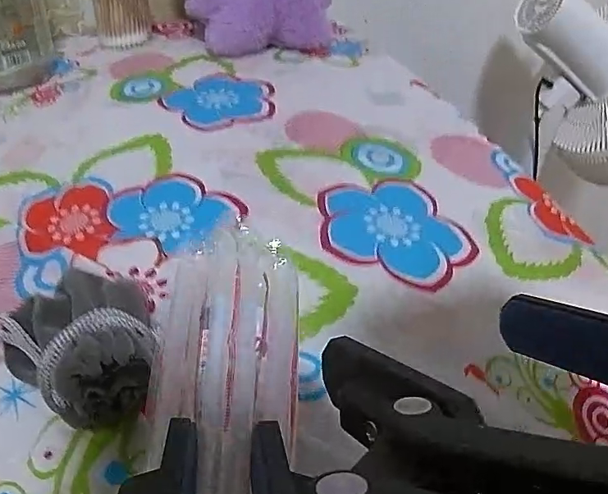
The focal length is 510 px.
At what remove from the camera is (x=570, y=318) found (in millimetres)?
133

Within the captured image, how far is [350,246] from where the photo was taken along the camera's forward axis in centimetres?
24.0

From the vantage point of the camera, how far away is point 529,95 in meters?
0.79

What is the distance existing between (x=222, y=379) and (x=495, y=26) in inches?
28.93

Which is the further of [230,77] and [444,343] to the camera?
[230,77]

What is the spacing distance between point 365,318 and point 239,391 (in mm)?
95

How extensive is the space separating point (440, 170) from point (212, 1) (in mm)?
252

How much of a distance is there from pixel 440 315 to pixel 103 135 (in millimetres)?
236

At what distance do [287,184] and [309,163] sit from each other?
0.086 feet

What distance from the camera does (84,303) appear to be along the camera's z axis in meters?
0.16

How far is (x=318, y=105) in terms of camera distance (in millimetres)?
353

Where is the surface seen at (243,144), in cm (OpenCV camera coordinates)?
(-3.6, -6.3, 30.4)

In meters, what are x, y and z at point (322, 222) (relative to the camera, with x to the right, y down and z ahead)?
(0.010, -0.012, 0.252)

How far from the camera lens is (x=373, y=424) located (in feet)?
0.29

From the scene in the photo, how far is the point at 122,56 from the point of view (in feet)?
1.39

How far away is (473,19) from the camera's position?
654mm

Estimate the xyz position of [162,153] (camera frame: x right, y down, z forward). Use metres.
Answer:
(-0.083, -0.058, 0.293)

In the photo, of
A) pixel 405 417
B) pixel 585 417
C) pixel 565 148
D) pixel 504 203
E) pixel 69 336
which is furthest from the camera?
pixel 565 148

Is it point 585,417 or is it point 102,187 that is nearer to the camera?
point 585,417

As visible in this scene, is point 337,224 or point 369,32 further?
point 369,32

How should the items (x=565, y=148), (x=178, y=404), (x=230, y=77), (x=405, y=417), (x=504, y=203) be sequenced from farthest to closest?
(x=565, y=148) → (x=230, y=77) → (x=504, y=203) → (x=178, y=404) → (x=405, y=417)

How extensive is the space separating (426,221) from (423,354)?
0.09 m

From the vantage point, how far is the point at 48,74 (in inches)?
15.30
